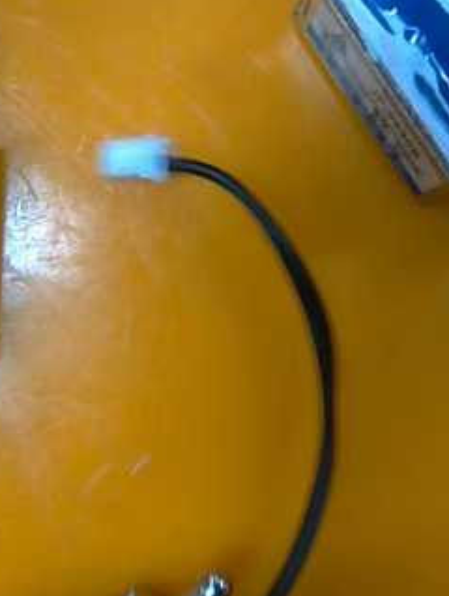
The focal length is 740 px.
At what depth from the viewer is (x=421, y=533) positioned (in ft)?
0.341

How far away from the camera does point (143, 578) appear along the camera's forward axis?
3.93 inches

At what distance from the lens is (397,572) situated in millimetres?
104

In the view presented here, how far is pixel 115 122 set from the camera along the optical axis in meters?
0.096

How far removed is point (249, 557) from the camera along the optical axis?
3.99 inches

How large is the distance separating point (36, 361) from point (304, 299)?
37 mm

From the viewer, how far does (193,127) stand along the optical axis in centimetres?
9.7

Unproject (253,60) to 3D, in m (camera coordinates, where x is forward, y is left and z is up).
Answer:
(0.097, -0.004, 0.031)

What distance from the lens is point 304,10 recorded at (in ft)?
0.301

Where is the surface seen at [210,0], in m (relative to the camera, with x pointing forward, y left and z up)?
(0.096, 0.002, 0.038)

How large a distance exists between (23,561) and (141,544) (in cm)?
1.7

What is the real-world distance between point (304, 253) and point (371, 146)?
0.054 ft

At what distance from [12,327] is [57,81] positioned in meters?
0.033

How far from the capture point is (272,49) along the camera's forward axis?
98 millimetres
